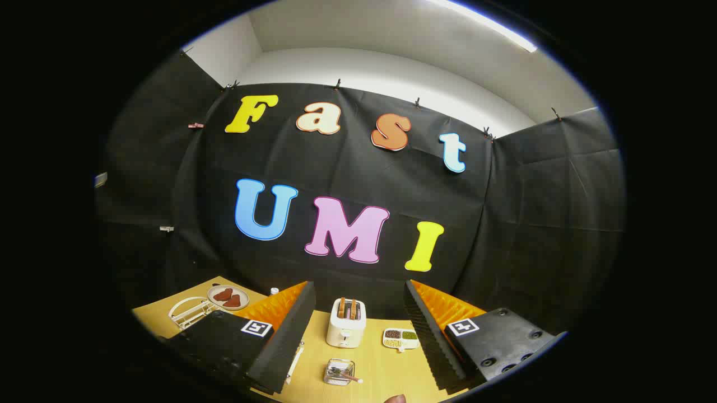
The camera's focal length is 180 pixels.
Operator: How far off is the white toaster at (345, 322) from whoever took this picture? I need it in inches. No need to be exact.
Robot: roughly 19 in
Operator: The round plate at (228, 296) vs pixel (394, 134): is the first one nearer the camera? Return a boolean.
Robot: true
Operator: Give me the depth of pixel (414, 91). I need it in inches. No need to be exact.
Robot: roughly 38 in
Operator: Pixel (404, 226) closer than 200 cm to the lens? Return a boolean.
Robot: true
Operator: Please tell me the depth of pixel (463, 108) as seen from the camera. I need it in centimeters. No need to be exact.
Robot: roughly 101 cm
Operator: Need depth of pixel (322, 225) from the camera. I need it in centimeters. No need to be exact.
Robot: roughly 80 cm
